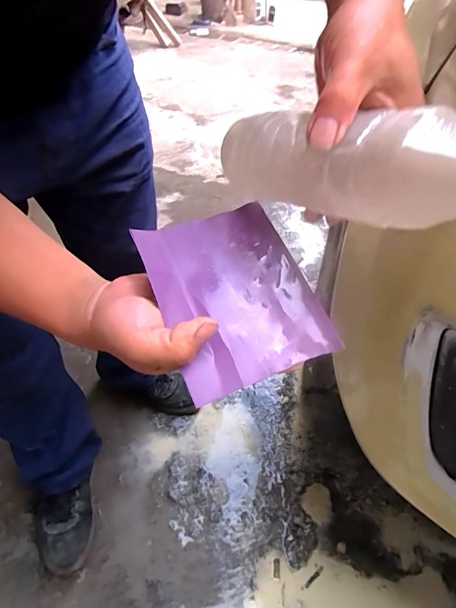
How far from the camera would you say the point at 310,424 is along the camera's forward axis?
91.0 cm

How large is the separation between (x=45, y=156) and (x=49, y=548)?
2.096 ft

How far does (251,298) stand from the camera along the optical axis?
0.941 ft

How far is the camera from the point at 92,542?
697mm

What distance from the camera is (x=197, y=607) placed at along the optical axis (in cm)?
65.7

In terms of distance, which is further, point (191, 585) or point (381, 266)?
point (191, 585)

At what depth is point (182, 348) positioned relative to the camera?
239 mm

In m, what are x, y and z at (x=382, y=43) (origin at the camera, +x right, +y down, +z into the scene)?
(0.090, -0.152, 0.223)

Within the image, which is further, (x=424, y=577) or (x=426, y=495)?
(x=424, y=577)

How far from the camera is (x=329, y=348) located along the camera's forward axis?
26.9cm

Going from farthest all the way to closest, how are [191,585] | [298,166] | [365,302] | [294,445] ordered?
[294,445] → [191,585] → [365,302] → [298,166]

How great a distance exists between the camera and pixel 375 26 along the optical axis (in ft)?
0.737

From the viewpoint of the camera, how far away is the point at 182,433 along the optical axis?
34.50 inches

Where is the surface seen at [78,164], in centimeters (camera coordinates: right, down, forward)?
(-18.1, -17.0, 46.2)

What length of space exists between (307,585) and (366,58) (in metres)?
0.807

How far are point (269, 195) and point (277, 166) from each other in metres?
0.026

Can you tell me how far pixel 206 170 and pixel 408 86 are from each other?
173.3cm

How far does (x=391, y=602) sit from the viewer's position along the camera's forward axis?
0.676 m

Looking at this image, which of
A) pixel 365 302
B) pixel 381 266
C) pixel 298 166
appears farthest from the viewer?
pixel 365 302

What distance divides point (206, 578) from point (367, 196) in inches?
28.90

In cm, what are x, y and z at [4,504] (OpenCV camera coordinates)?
(-43.6, 39.1, 74.3)

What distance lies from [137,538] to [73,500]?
0.469 feet

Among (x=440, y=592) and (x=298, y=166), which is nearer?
(x=298, y=166)
